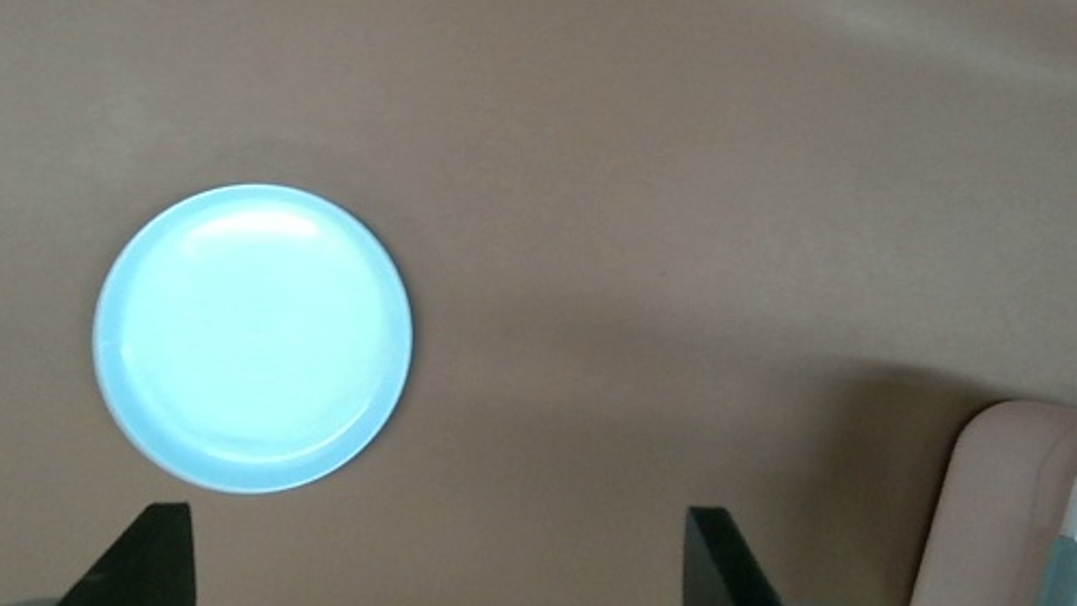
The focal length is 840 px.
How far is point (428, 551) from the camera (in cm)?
52.7
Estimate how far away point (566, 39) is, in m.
0.537
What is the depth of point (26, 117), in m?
0.503
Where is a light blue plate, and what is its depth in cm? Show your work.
Pixel: (252, 332)
Endpoints: (93, 338), (411, 338)
Size in pixels = 411 - 93 = 318 px
True size ≈ 18.8 cm
Distance = focal length · true size / size in pixels = 840 · 18.8 / 318 = 49.7 cm
